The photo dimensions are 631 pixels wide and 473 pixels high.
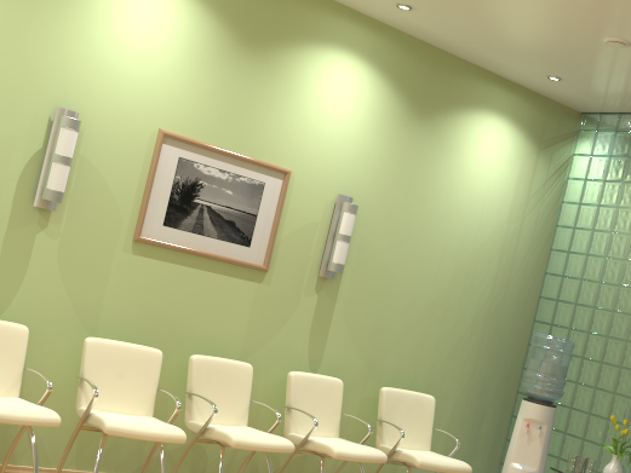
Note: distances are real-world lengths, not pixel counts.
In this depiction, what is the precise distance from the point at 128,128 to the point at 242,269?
120 centimetres

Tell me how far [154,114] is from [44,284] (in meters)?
1.22

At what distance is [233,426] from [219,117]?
196 centimetres

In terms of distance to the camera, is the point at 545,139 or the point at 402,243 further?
the point at 545,139

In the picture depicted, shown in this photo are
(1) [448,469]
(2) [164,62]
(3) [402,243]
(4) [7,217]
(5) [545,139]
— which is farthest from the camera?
(5) [545,139]

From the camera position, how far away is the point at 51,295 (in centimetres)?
630

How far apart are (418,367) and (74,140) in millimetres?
3219

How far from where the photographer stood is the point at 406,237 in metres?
7.82

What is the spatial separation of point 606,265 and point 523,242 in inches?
27.2

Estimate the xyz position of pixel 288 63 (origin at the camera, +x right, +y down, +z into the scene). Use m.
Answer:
(-0.17, -1.13, 7.08)

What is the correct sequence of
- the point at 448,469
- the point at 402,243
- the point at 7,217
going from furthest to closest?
the point at 402,243
the point at 448,469
the point at 7,217

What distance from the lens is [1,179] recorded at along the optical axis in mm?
6064

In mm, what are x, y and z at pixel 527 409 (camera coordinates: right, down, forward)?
(1515, 1238, 7575)

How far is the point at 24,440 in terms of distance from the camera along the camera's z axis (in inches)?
247

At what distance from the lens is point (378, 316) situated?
774 centimetres

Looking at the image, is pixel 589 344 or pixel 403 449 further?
pixel 589 344

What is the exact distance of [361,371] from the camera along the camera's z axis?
770 centimetres

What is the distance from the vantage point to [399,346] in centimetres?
788

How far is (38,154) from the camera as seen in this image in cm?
617

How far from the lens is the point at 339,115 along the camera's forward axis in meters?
7.36

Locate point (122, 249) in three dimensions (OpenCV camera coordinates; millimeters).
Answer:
(-1157, 83, 6527)

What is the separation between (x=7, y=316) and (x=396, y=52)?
127 inches
